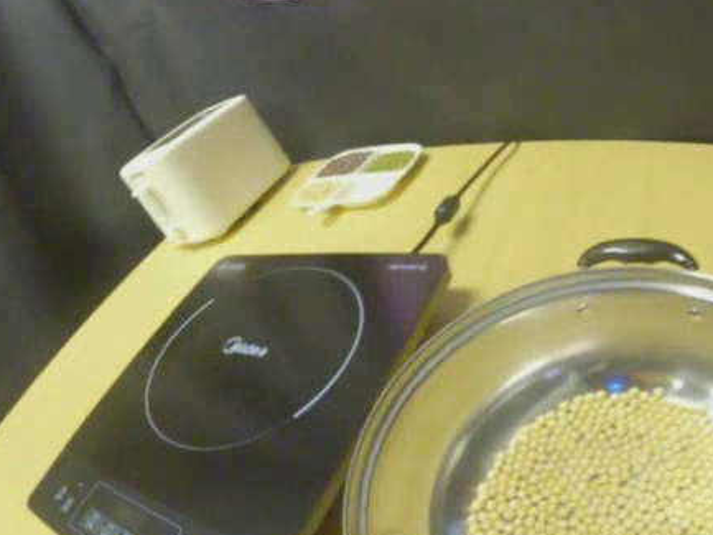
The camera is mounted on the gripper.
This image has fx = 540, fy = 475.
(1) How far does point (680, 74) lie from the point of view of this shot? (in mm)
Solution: 480 millimetres
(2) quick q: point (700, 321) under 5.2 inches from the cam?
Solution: no
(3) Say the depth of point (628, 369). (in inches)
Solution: 11.1 inches
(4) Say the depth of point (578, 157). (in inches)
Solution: 22.9 inches
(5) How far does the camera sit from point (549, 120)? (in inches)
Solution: 24.7 inches
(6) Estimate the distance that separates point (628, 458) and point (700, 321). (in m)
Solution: 0.099 metres
